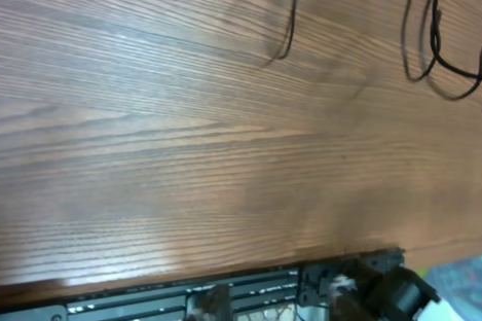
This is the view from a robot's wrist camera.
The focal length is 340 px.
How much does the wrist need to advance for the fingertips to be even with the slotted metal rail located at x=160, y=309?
228 millimeters
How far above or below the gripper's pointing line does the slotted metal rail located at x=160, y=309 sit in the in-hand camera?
243 millimeters down
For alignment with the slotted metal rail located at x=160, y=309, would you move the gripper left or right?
left
